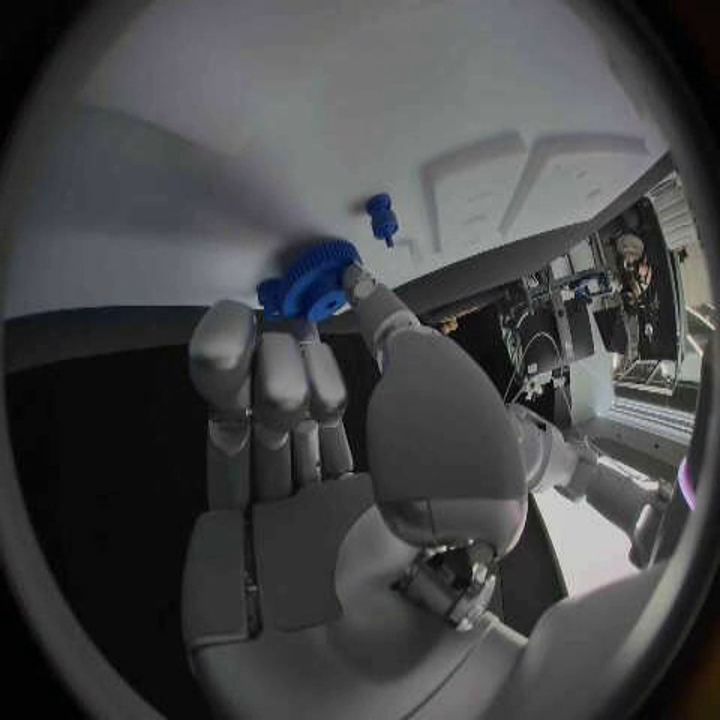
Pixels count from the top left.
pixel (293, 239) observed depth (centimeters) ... 10.3
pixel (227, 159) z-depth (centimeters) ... 4.7
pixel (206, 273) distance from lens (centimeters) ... 9.7
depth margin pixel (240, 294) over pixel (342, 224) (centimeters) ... 3.4
